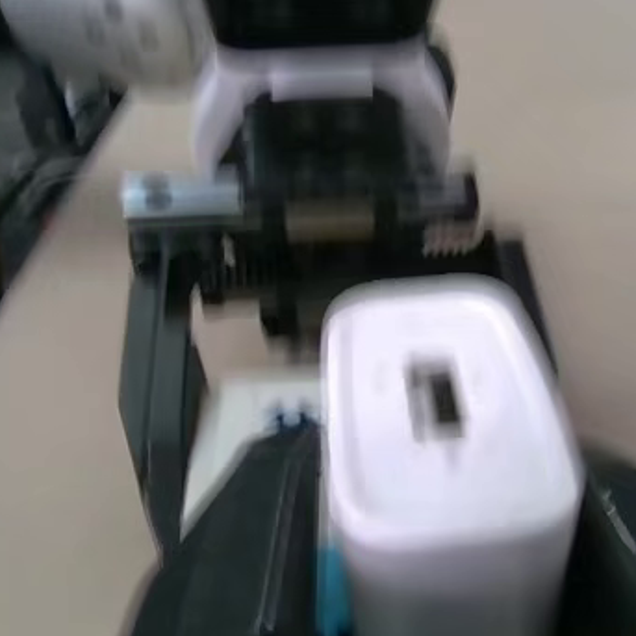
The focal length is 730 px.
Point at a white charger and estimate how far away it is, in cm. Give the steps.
Pixel: (453, 470)
Edges: (333, 530), (574, 525)
Size in pixels = √((574 - 333)² + (530 - 525)²) = 241 px
True size ≈ 2.2 cm
Depth = focal length × true size / size in pixels = 730 × 2.2 / 241 = 6.7 cm
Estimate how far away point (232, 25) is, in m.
0.14
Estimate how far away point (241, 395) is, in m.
0.14
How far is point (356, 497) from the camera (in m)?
0.07
